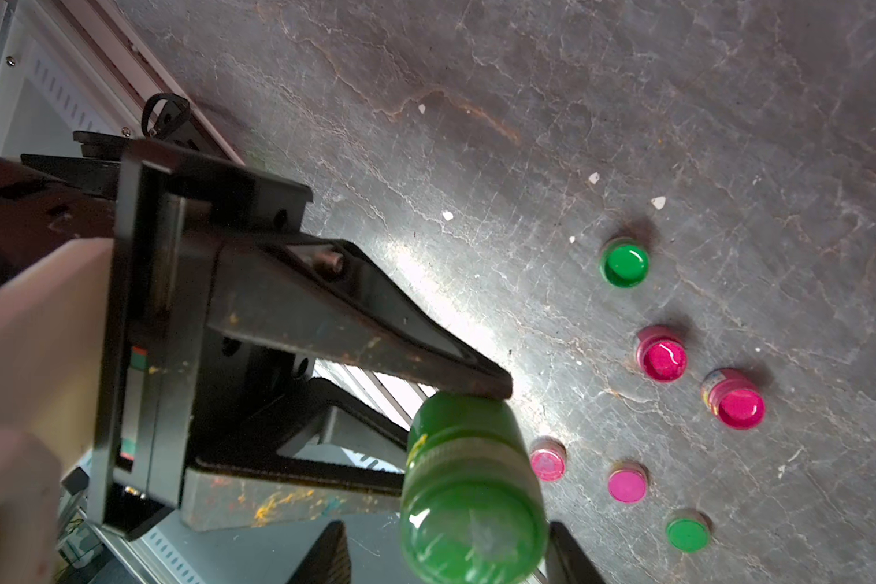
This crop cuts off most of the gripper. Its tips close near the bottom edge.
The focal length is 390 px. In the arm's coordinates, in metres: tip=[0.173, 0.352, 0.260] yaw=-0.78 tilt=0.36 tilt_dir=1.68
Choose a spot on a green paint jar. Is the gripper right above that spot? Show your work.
Green paint jar: at (460, 431)
Where the gripper would land: (452, 549)
Error right in the picture ≈ 0.000 m
Error up in the picture ≈ 0.027 m
Picture right, in the arm's axes = (cos(yaw), sin(yaw)) = (cos(-0.78), sin(-0.78)) = (0.711, -0.703)
Picture up, in the arm's axes = (-sin(yaw), cos(yaw)) = (0.703, 0.711)
Move = error right · picture right + error up · picture up = 0.000 · (0.711, -0.703) + 0.027 · (0.703, 0.711) = (0.019, 0.019) m
Goal = tip + move = (0.173, 0.352) + (0.019, 0.019) = (0.192, 0.371) m
Length of the move = √(0.019² + 0.019²) = 0.027 m
Lined up (within 0.02 m)? 0.027 ≥ 0.02, so no
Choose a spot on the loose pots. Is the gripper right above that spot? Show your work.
Loose pots: at (661, 357)
Where the gripper would land: (452, 549)
Error right in the picture ≈ 0.094 m
Error up in the picture ≈ -0.014 m (measured in the arm's xy plane; from this camera angle, the point appears above the landing spot)
Picture right, in the arm's axes = (cos(yaw), sin(yaw)) = (cos(-0.78), sin(-0.78)) = (0.711, -0.703)
Picture up, in the arm's axes = (-sin(yaw), cos(yaw)) = (0.703, 0.711)
Move = error right · picture right + error up · picture up = 0.094 · (0.711, -0.703) + (-0.014) · (0.703, 0.711) = (0.057, -0.076) m
Goal = tip + move = (0.173, 0.352) + (0.057, -0.076) = (0.230, 0.276) m
Length of the move = √(0.057² + (-0.076)²) = 0.095 m
Lined up (within 0.02 m)? 0.095 ≥ 0.02, so no
